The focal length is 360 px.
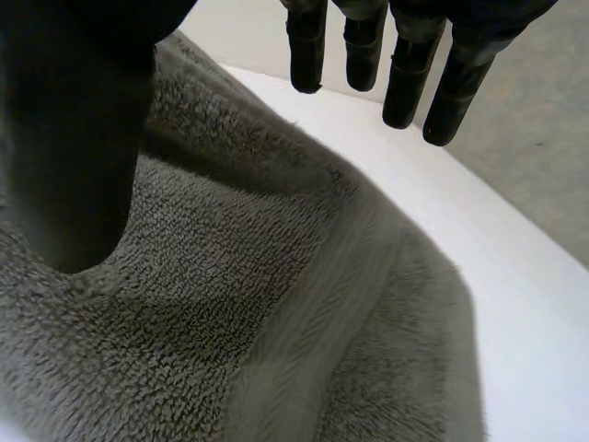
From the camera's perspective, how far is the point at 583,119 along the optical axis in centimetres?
51.6

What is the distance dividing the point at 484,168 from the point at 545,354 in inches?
16.29

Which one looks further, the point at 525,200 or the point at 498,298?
the point at 525,200

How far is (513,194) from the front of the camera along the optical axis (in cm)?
59.8

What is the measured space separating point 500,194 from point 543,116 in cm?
13.6

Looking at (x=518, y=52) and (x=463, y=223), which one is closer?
(x=463, y=223)

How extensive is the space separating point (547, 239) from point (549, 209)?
0.05 metres

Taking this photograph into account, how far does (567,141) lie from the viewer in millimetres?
533

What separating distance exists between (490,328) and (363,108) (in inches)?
21.54

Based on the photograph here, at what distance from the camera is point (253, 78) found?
654 millimetres

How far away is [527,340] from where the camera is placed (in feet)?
1.04

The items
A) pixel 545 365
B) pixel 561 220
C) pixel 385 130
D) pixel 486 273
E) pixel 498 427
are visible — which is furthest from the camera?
pixel 385 130

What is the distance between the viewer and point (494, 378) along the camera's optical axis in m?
0.27

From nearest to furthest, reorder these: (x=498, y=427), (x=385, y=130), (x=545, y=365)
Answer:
(x=498, y=427), (x=545, y=365), (x=385, y=130)

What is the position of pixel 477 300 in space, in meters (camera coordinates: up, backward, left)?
(-0.077, -0.336, -0.173)

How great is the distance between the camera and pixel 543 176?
0.56 meters

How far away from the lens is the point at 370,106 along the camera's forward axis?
0.79 meters

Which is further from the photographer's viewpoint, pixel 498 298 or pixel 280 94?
pixel 280 94

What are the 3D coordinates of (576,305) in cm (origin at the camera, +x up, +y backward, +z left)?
(-9.8, -40.2, -32.0)

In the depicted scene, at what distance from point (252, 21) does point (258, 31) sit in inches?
0.78

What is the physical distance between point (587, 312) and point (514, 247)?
10.4 centimetres

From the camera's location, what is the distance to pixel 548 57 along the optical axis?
1.840ft

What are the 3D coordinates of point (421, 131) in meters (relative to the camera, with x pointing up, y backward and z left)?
(0.184, -0.766, -0.275)
